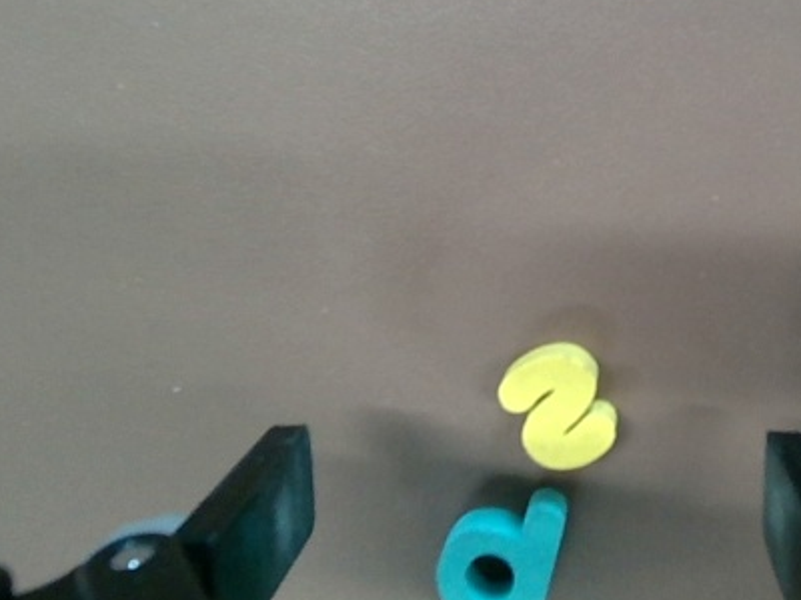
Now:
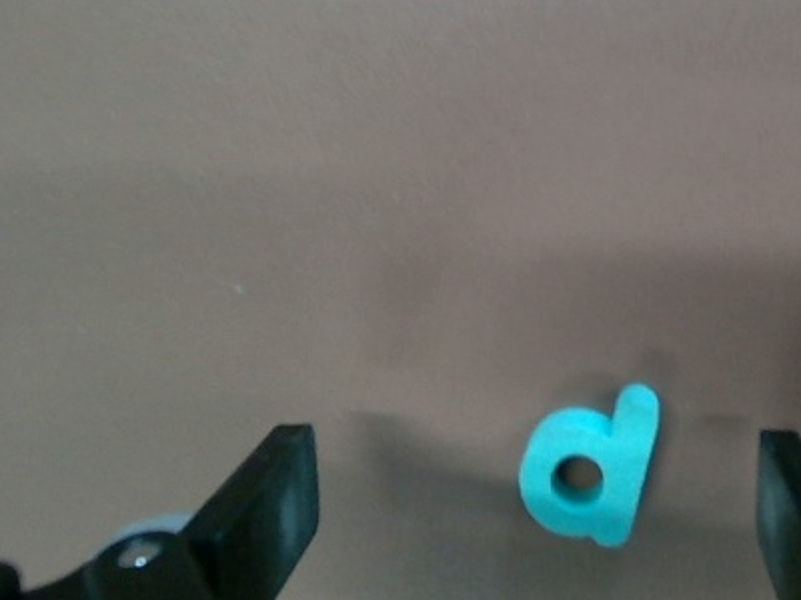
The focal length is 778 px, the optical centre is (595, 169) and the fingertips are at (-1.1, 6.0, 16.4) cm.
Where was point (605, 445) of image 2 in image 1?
[516, 545]
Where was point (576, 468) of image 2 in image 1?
[489, 566]
